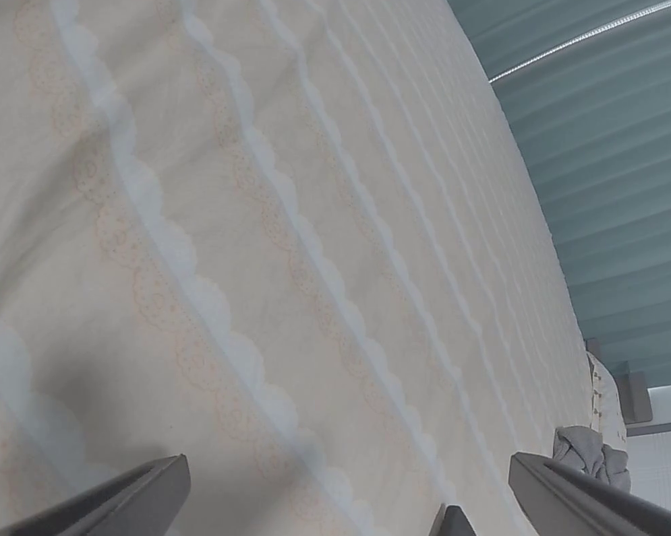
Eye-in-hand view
Camera distance of the spot at (410, 27), in inches? Leave out the unit. 20.0
Camera distance of the spot at (276, 46), in inches? Leave out the unit. 8.8
Camera distance of the spot at (434, 80), in inches? Leave out the unit. 19.6
Camera distance of the spot at (239, 320), in inches? Leave out the unit. 6.0
Camera distance of the spot at (74, 163), in inches? Leave out the unit. 4.4
